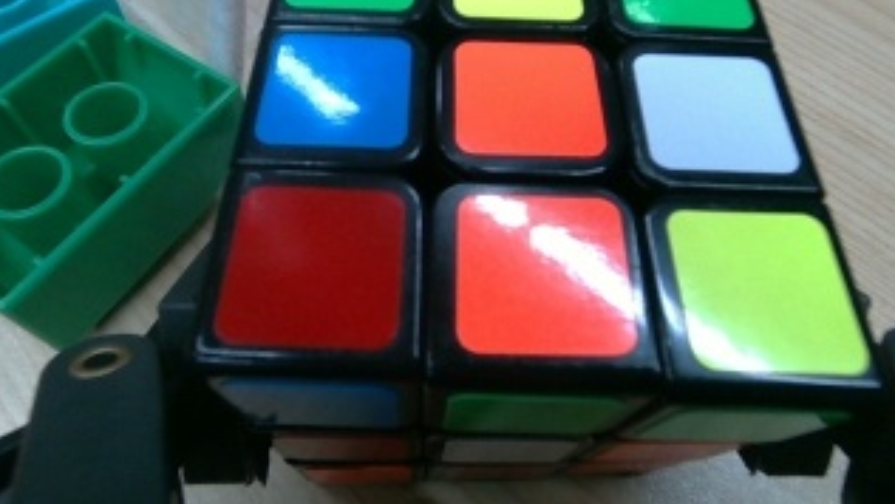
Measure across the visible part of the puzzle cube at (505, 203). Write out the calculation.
Physical size: about 4.9 cm
Edge pixels: (225, 203), (819, 203)
Size in pixels = 819 - 225 = 594 px
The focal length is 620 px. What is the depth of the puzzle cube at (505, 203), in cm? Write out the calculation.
Distance from the camera = focal length * physical size / size in pixels = 620 * 4.9 / 594 = 5.1 cm
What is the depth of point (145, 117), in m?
0.099
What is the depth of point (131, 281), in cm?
10.2
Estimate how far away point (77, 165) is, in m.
0.095
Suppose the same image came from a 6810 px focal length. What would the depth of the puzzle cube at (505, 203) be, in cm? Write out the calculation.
Distance from the camera = focal length * physical size / size in pixels = 6810 * 4.9 / 594 = 56.2 cm
